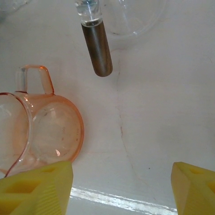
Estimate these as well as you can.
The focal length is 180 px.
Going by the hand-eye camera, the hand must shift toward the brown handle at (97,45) up.
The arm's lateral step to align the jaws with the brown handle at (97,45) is 24 millimeters left.
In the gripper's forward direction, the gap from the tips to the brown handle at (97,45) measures 109 millimeters.
